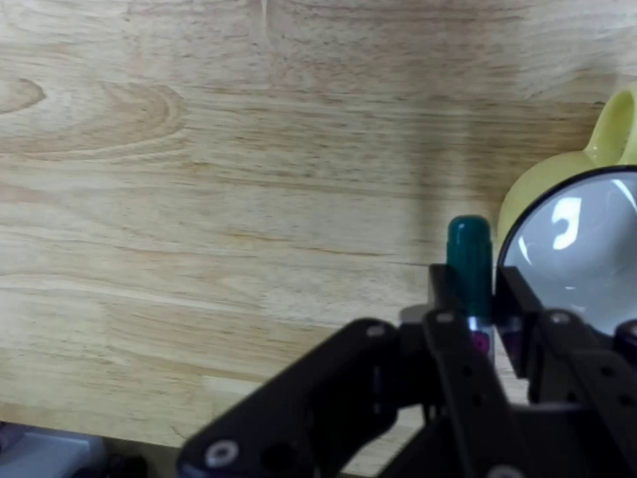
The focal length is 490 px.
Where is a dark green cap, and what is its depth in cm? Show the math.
Location: (470, 265)
Opposite edges: (469, 215), (469, 317)
Size in pixels = 317 - 215 = 102 px
Physical size ≈ 3.6 cm
Depth = focal length × physical size / size in pixels = 490 × 3.6 / 102 = 17.3 cm
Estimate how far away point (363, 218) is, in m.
0.30
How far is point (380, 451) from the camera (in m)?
0.36
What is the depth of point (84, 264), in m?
0.34
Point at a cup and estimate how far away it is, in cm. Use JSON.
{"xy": [625, 259], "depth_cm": 27.5}
